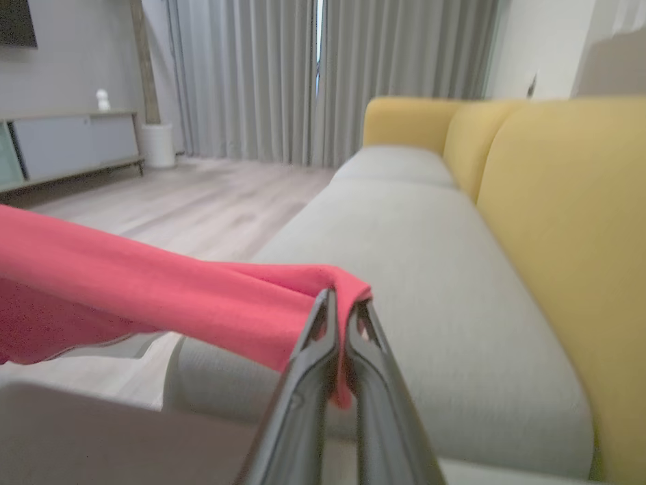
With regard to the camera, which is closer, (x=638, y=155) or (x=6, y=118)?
(x=638, y=155)

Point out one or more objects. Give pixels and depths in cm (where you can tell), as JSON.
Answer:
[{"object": "grey sofa seat", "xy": [419, 272], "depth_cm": 59.1}, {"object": "low cabinet", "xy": [24, 148], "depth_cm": 189.1}, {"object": "garment", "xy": [105, 277]}]

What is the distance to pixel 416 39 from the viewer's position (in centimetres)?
300.6

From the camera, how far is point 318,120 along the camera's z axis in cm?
341.7

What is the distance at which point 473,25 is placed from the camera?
2879mm

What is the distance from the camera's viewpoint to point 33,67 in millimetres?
2238

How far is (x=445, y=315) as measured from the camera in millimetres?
478

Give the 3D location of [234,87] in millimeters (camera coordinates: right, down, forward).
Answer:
(-874, -1528, 3501)

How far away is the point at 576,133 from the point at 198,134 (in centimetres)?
370.2

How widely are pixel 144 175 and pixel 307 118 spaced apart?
158.3 centimetres

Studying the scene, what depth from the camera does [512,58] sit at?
2.151 metres

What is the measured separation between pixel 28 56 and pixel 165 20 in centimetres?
154.0

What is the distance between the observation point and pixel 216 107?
141.65 inches

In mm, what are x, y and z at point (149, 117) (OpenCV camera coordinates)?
(-1492, -1070, 3043)

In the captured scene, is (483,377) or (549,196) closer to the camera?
(483,377)

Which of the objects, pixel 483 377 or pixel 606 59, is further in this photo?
pixel 606 59

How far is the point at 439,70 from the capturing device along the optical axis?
3.045m

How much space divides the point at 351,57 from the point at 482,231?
2849 mm
